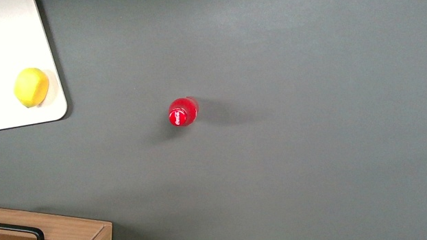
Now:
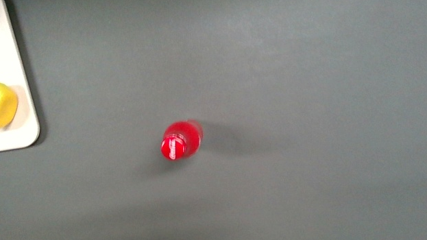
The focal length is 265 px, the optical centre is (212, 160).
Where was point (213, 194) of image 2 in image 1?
[207, 156]
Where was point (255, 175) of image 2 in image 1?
[240, 140]
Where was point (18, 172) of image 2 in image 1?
[50, 141]
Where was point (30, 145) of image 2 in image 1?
[60, 119]
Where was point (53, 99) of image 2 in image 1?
[77, 81]
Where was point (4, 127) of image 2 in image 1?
[39, 104]
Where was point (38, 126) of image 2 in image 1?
[66, 103]
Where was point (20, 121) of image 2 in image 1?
[51, 99]
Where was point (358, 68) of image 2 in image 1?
[321, 54]
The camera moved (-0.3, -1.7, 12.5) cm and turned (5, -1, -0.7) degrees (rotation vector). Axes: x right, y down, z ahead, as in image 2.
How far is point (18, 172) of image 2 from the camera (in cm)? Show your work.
Same point in image 1: (50, 141)
Lens distortion: small
Without the rotation = (50, 141) rotated by (-5, 1, 0.7) degrees = (57, 162)
Parallax in x = 57 − 18 = 39 px
Pixels from centre = 57 − 212 = -155 px
Depth = (focal length × move right − pixels from centre × move ahead) / parallax = (265 × (-0.3) − (-155) × 12.5) / 39 = (-79.5 − (-1937.5)) / 39 = 1858 / 39 = 47.6 cm
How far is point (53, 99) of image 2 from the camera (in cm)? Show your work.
Same point in image 1: (77, 81)
Lens distortion: small
Without the rotation = (77, 81) rotated by (-5, 1, 0.7) degrees = (86, 105)
Parallax in x = 86 − 53 = 33 px
Pixels from centre = 86 − 212 = -126 px
Depth = (focal length × move right − pixels from centre × move ahead) / parallax = (265 × (-0.3) − (-126) × 12.5) / 33 = (-79.5 − (-1575)) / 33 = 1495.5 / 33 = 45.3 cm
